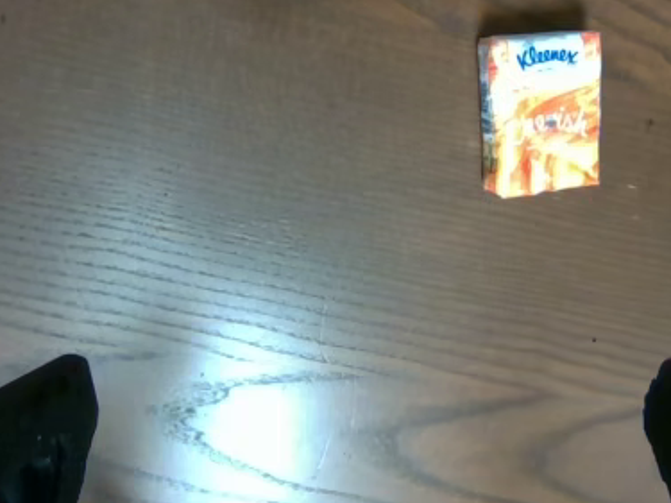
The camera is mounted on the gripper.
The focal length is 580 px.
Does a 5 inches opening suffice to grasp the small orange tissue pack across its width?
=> Yes
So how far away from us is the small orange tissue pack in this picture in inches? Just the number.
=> 10.3
